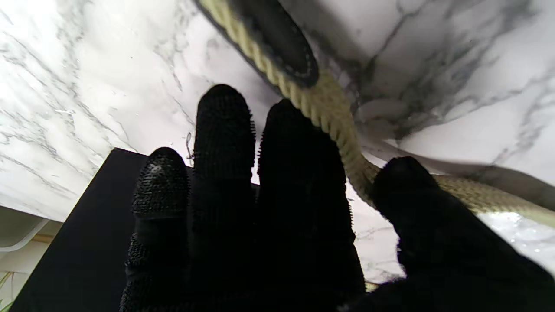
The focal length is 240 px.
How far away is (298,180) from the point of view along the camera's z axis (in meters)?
0.07

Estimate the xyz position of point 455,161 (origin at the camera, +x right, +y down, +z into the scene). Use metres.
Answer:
(0.102, 0.002, 0.130)

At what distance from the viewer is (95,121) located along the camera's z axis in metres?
0.16

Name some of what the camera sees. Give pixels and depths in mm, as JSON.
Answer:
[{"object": "belt", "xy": [329, 113], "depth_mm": 80}]

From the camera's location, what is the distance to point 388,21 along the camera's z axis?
0.08 meters

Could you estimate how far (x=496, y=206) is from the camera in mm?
126

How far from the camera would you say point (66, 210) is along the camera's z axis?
348 millimetres

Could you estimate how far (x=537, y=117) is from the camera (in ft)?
0.33

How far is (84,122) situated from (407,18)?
0.626ft

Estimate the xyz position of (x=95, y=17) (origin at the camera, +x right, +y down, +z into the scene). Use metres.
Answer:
(-0.073, -0.059, 0.097)

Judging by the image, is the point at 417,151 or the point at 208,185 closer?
the point at 208,185

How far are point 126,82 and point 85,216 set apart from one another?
0.09m

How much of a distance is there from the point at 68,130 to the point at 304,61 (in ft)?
0.60

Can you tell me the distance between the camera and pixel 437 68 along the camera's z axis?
9.1cm

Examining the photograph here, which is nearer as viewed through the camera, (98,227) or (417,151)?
(417,151)

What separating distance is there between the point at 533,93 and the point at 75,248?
0.24m

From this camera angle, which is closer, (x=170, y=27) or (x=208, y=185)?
(x=208, y=185)

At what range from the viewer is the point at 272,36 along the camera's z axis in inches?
2.84
